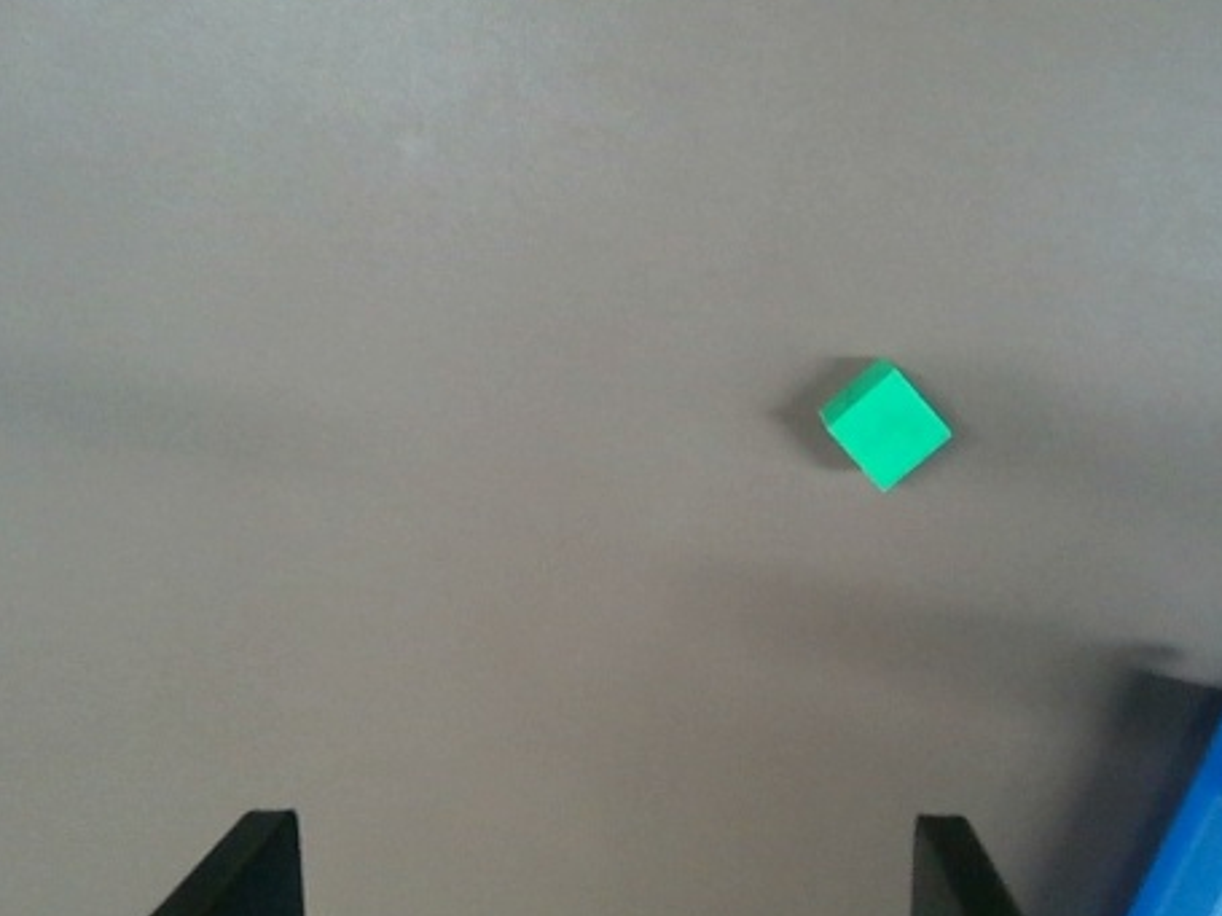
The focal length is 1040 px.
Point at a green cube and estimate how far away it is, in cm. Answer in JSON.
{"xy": [884, 423], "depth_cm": 39.2}
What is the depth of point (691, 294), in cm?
40.8
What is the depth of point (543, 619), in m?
0.44
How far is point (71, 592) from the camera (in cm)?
44.8
